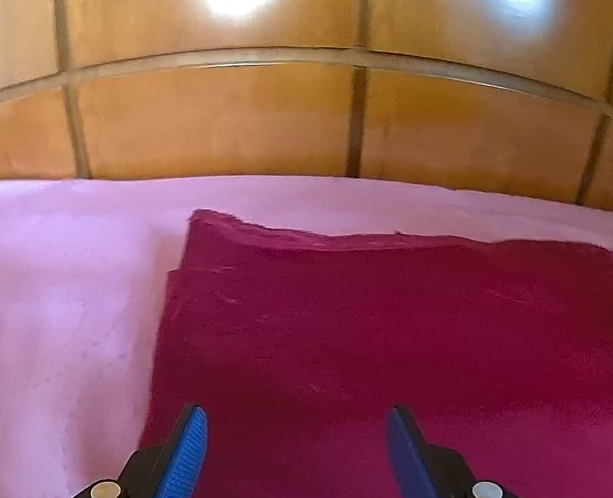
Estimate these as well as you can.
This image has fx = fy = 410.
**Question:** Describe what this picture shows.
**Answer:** A dark red cloth lies on a pink surface in front of a shiny brown panelled background, with two blue-padded gripper fingers at the bottom edge.

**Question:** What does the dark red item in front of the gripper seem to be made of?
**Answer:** Fabric

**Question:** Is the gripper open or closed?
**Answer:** Open

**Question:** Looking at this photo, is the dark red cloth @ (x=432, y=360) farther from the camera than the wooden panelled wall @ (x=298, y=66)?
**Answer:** No

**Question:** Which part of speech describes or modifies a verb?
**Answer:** An adverb

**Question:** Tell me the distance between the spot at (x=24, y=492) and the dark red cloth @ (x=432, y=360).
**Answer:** 220 mm

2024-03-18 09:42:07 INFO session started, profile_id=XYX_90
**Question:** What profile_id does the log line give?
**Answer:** XYX_90

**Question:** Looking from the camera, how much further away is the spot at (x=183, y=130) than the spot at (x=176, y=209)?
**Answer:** 110 mm

